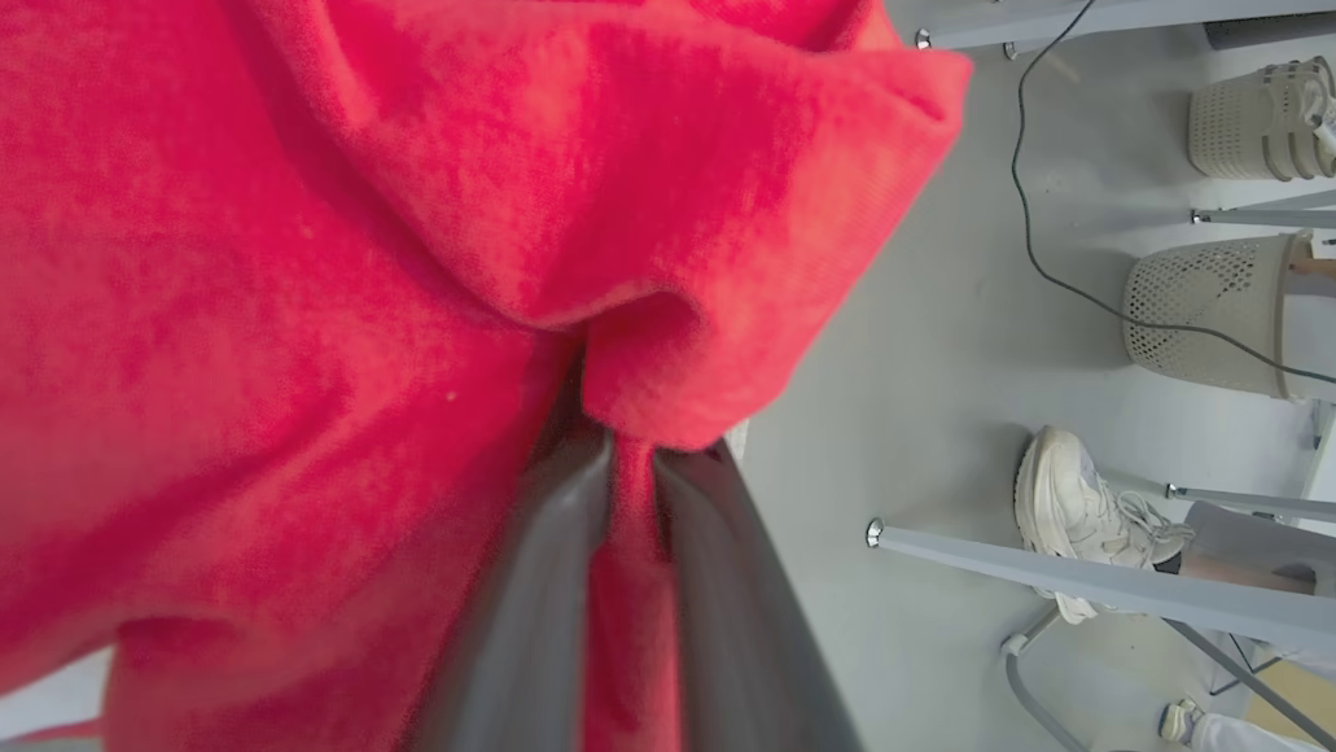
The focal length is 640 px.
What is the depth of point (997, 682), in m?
1.085
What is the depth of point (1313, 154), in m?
1.180
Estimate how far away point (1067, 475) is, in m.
1.037
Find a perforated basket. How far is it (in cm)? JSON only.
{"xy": [1255, 143], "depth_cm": 126.8}
